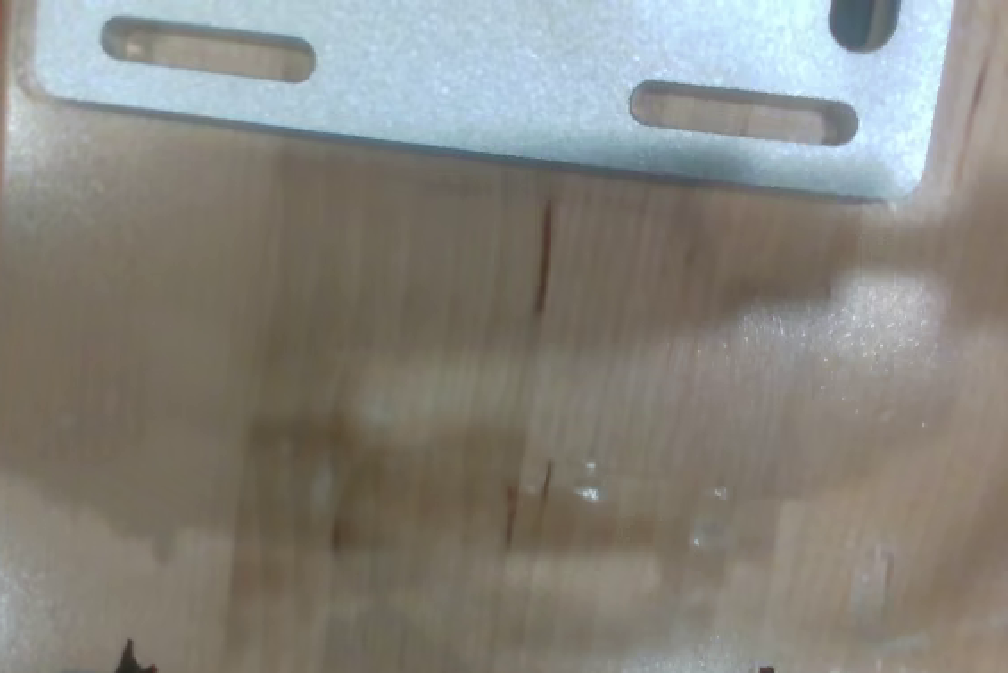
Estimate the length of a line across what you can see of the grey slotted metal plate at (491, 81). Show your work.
Real size ~ 12.8 cm
Opposite edges: (68, 100), (935, 100)
Apparent size = 935 - 68 = 867 px
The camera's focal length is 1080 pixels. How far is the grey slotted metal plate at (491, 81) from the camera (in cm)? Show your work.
Depth = focal length * real size / apparent size = 1080 * 12.8 / 867 = 15.9 cm
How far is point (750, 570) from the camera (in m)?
0.17
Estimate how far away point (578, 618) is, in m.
0.18
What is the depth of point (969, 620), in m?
0.17
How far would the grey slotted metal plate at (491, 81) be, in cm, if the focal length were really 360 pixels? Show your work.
Depth = focal length * real size / apparent size = 360 * 12.8 / 867 = 5.3 cm
